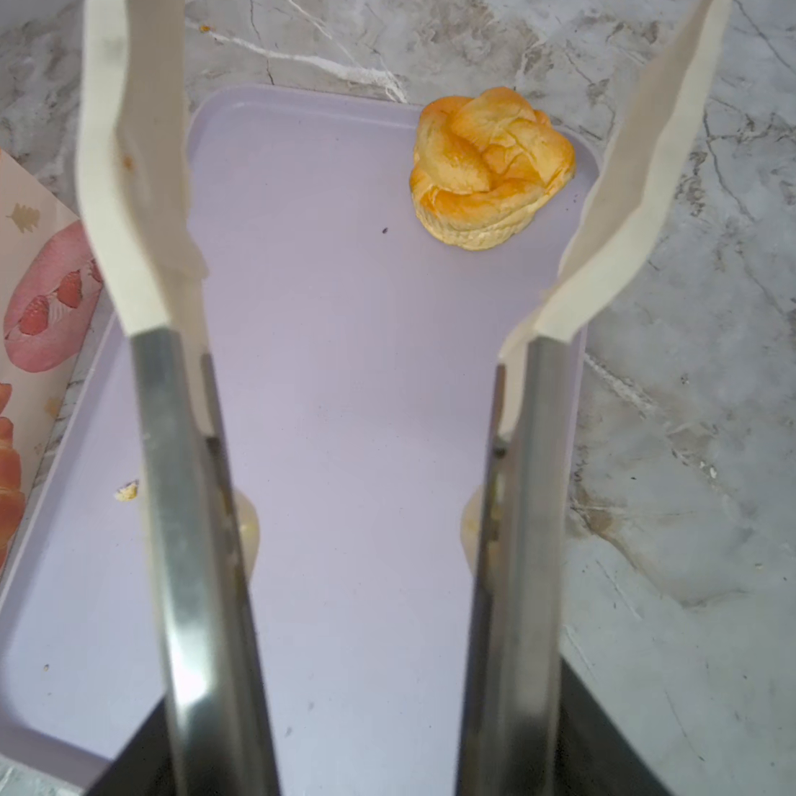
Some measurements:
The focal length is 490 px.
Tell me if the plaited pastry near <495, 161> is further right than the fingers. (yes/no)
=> Yes
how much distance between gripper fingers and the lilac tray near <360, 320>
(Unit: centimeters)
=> Roughly 20.6 cm.
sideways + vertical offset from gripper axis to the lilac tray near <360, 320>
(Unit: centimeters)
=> Left by 0.6 cm, then down by 2.2 cm.
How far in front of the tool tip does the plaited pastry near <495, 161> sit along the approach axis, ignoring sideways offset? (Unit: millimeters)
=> Approx. 219 mm.
